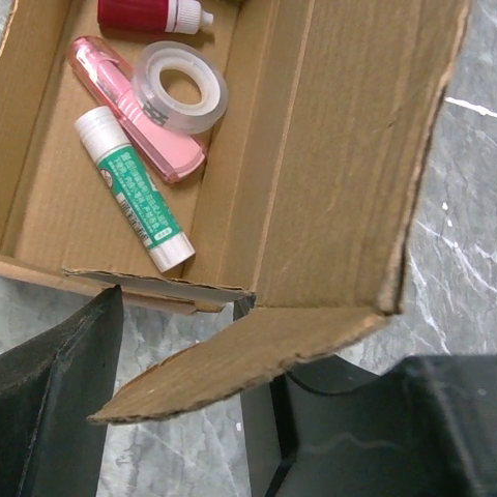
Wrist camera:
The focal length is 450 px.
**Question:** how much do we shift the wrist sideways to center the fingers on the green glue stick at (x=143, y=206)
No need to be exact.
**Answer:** It comes to 2 cm to the left.

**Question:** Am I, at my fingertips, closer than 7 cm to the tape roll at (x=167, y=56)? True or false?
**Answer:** False

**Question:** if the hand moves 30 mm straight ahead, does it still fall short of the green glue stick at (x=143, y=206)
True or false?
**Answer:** True

